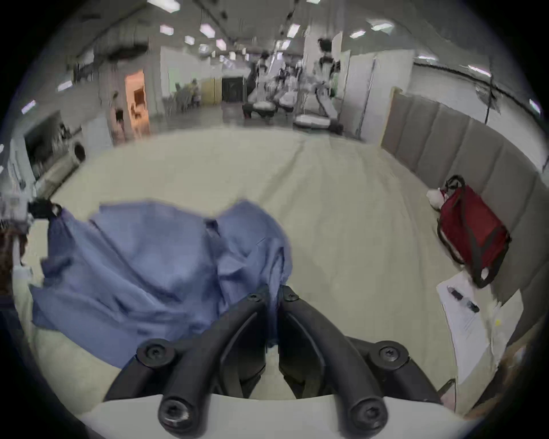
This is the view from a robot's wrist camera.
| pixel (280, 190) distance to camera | 32.6 cm |
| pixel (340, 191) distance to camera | 33.8 cm |
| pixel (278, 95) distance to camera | 358.0 cm |
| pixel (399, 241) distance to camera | 24.2 cm |
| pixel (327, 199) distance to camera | 31.5 cm |
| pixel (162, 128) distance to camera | 329.1 cm |
